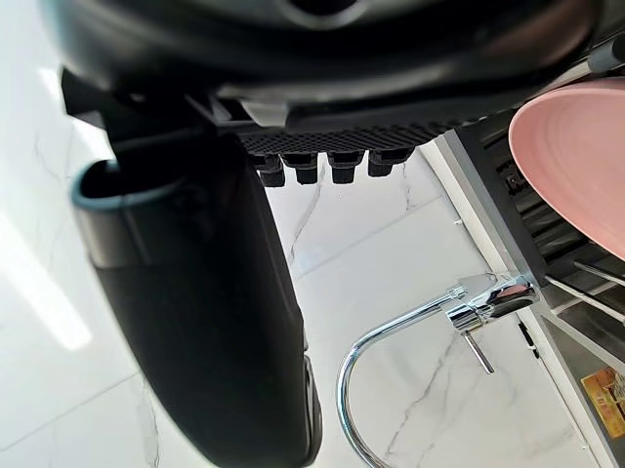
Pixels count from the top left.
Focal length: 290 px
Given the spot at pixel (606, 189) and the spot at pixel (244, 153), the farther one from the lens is the spot at pixel (606, 189).
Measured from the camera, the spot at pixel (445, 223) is 19.0 inches away.
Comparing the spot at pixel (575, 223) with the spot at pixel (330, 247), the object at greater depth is the spot at pixel (330, 247).
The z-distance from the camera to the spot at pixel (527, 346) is 19.4 inches.
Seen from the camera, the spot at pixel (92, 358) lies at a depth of 19.9 inches.
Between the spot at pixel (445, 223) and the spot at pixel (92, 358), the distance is 25.2 inches.
